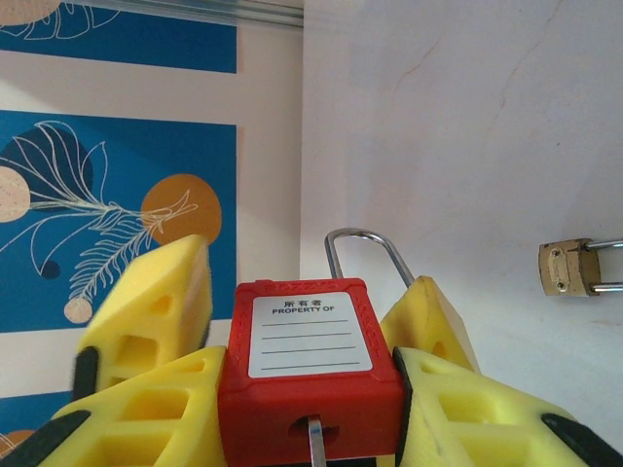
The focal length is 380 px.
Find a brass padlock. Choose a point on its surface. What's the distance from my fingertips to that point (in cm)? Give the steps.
Where the fingertips would meet: at (315, 370), depth ~ 9.4 cm
Brass padlock: at (569, 269), depth ~ 19.9 cm
Ahead = object depth - fingertip depth = 19.9 - 9.4 = 10.5 cm
Right of the fingertips ~ 13.5 cm
Down from the fingertips ~ -1.4 cm
Straight-line distance = sqrt(ahead**2 + right**2 + down**2) = sqrt(10.5**2 + 13.5**2 + (-1.4)**2) = 17.2 cm
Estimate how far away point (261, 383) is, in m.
0.076
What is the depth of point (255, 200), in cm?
81.4
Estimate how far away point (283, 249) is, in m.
0.832
